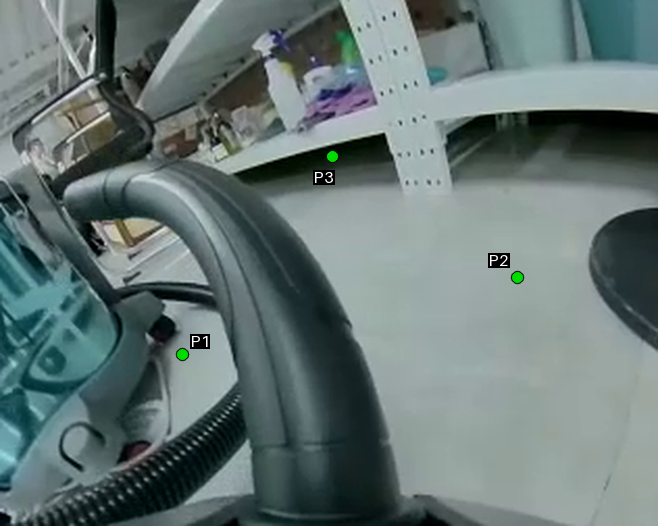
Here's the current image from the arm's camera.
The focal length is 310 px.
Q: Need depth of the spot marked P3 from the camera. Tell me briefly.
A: About 1395 millimeters from the camera.
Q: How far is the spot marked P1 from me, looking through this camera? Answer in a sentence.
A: I'd say 452 millimeters.
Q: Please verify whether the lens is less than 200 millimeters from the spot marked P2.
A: nope
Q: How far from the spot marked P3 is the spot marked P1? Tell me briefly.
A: About 1144 millimeters apart.
